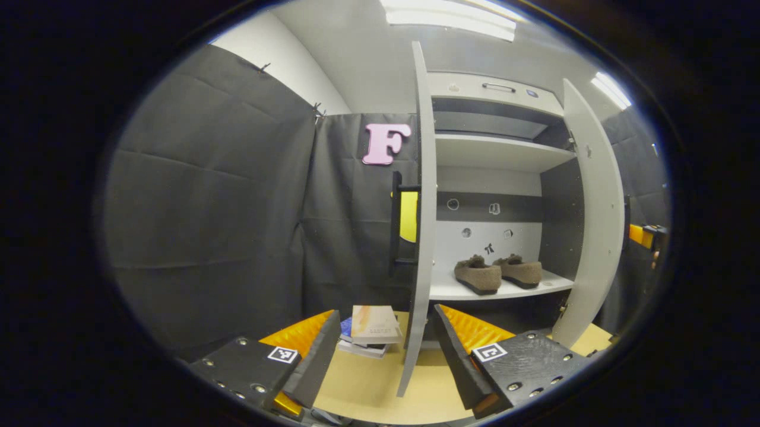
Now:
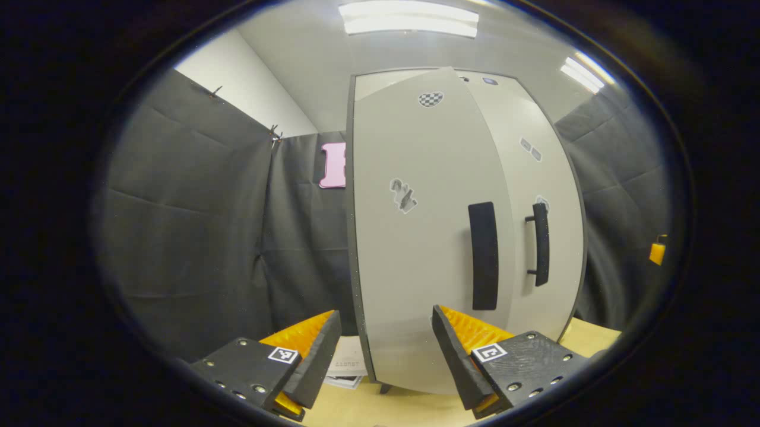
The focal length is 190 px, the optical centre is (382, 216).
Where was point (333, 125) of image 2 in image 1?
[371, 107]
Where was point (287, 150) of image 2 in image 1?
[331, 127]
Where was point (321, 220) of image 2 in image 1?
[362, 194]
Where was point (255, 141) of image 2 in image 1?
[300, 116]
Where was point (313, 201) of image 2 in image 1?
[356, 176]
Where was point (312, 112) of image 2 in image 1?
[347, 94]
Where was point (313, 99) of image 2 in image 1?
[351, 79]
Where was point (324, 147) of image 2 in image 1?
[368, 126]
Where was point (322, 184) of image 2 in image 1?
[365, 160]
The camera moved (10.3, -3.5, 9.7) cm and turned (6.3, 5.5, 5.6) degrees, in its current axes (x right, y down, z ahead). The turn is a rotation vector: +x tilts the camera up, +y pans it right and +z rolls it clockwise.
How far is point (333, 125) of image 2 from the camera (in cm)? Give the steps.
Same point in image 1: (371, 107)
Lens distortion: too large to triangulate
Estimated depth ≈ 240.4 cm
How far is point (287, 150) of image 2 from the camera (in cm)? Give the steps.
Same point in image 1: (331, 127)
Lens distortion: too large to triangulate
Estimated depth ≈ 109.0 cm
